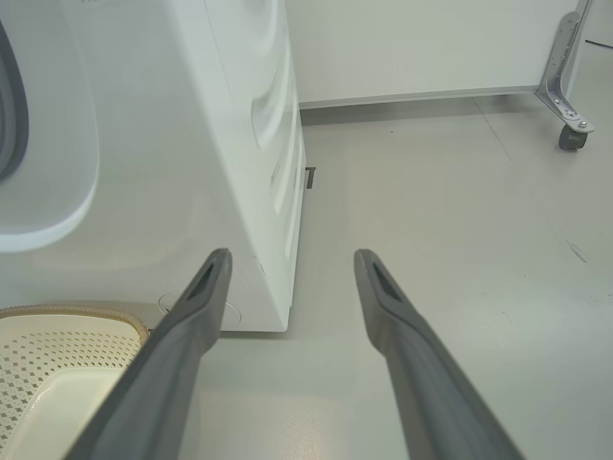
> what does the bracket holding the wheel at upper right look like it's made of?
It looks like metal.
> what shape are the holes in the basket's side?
They're small and roundish.
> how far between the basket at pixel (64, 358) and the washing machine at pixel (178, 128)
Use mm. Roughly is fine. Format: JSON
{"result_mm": 415}
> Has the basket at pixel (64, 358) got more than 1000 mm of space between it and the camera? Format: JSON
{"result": false}
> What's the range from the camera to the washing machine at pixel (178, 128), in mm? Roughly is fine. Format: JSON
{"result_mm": 224}
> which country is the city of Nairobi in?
Kenya
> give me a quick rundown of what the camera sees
Two gray gripper fingers point over a smooth gray floor, with a white front-loading appliance and a cream basket on the left and a white panel on a wheeled metal stand at the back.
